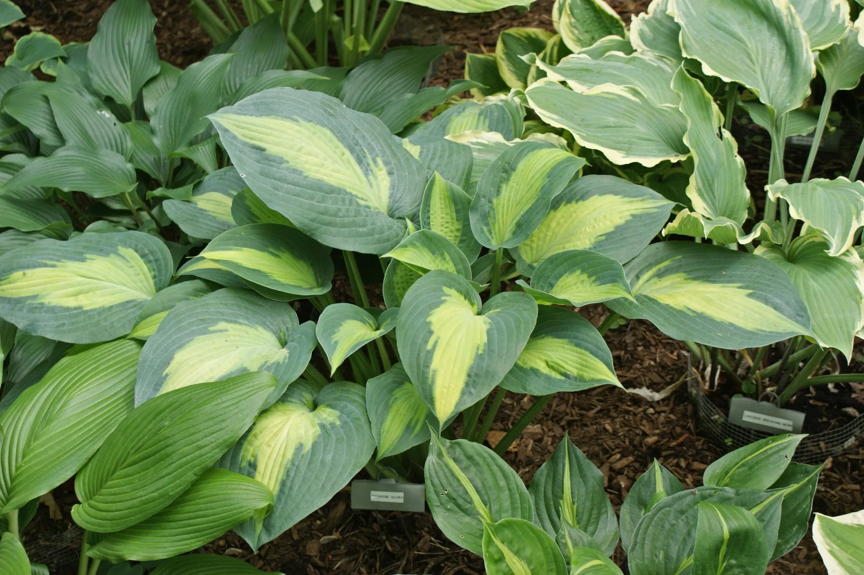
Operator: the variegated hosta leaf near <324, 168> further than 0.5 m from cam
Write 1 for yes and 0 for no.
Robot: 1
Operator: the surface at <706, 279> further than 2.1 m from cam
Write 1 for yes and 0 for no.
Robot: 0
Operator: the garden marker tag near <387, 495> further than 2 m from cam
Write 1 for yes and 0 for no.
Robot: 0
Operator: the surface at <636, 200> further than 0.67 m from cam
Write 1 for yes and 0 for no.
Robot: 1
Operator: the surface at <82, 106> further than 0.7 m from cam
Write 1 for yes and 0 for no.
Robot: 1
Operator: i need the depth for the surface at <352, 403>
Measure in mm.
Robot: 1006 mm
